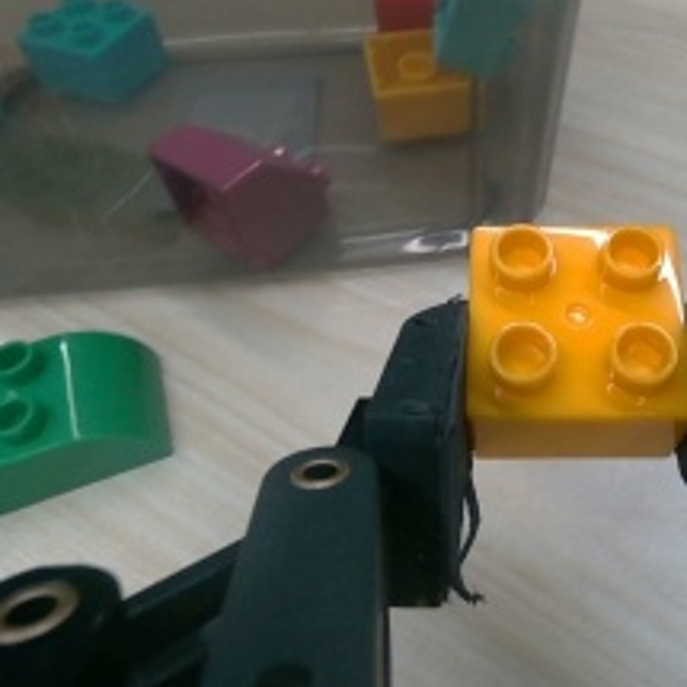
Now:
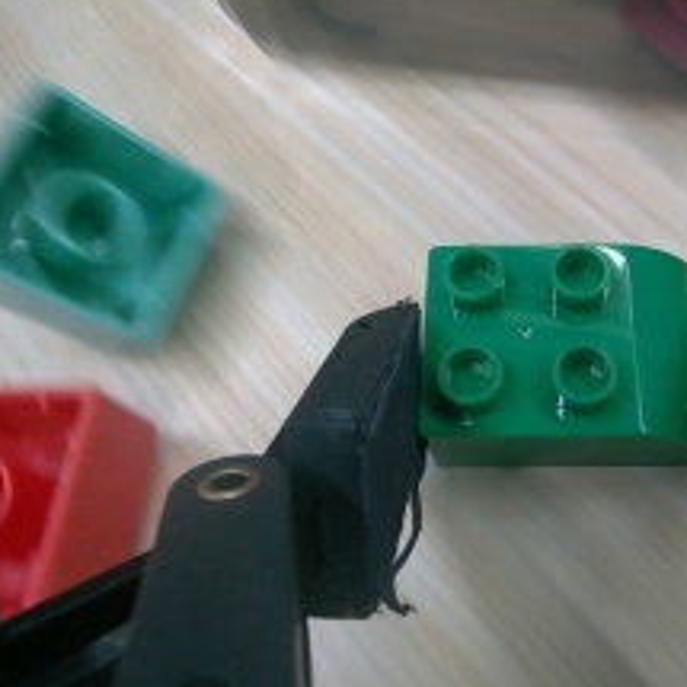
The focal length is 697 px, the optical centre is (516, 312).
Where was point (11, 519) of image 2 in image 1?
out of view
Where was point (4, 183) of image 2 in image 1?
out of view
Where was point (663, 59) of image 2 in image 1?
[199, 257]
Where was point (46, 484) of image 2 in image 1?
out of view
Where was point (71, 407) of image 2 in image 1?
out of view
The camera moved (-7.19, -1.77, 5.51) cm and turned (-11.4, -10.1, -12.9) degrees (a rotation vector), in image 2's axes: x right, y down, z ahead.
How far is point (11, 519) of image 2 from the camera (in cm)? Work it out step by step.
Same point in image 1: out of view, so can't triangulate
Depth by eye ≈ 9.5 cm
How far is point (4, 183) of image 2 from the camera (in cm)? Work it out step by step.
Same point in image 1: out of view, so can't triangulate
Depth by eye ≈ 12.1 cm
